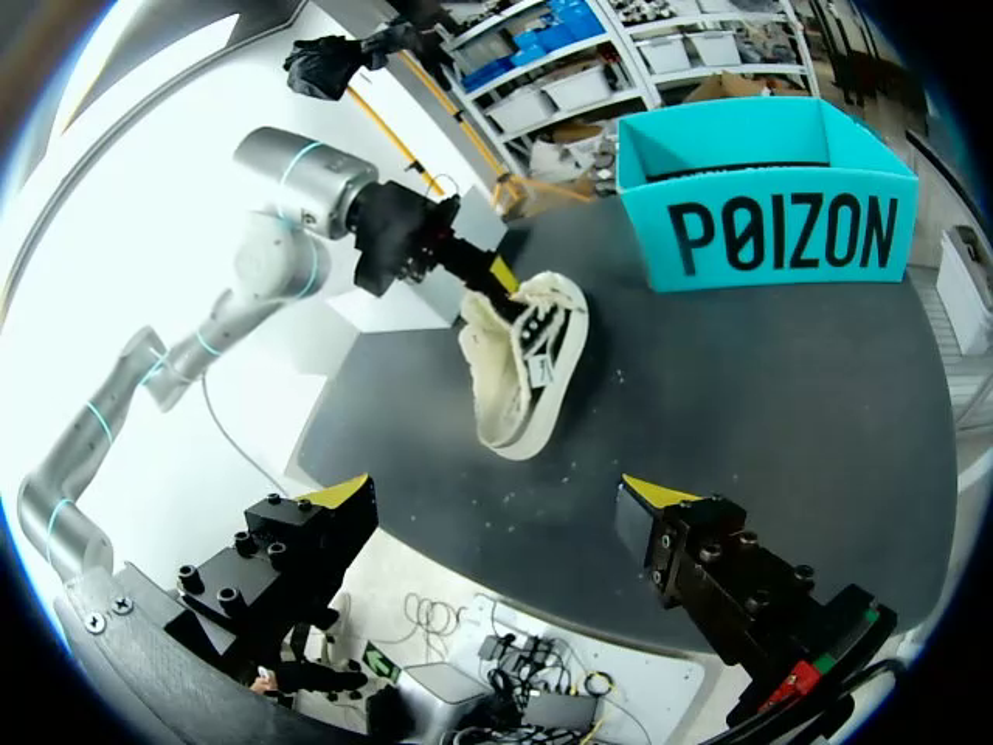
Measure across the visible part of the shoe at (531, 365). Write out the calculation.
Real span ≈ 13.8 cm
Edges: (472, 378), (581, 356)
Span in pixels = √((581 - 472)² + (378 - 356)²) = 111 px
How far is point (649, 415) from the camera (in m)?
0.31
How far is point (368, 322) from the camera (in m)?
0.76
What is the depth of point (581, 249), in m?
0.52
